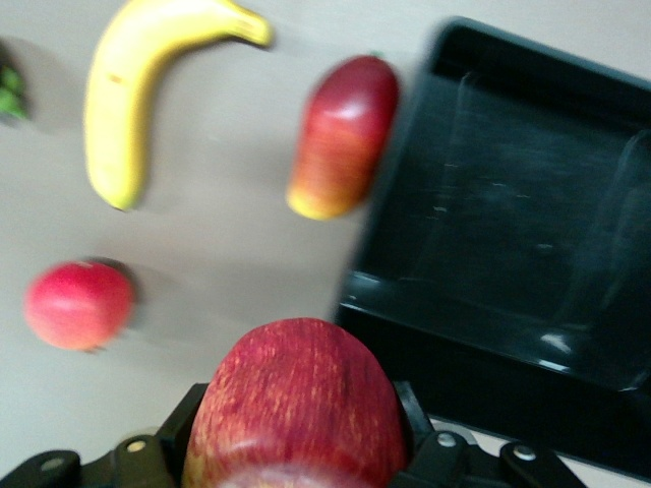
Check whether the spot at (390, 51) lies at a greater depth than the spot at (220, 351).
No

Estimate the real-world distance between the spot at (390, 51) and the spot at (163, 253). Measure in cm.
Approximately 25.8 cm

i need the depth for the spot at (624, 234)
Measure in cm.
Approximately 32.0 cm

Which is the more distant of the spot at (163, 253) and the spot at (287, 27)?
The spot at (163, 253)

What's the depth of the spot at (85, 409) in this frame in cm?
Approximately 45.4 cm

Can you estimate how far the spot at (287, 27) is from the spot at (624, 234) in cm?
Approximately 31.1 cm

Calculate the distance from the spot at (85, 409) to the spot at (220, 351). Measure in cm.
Approximately 19.7 cm

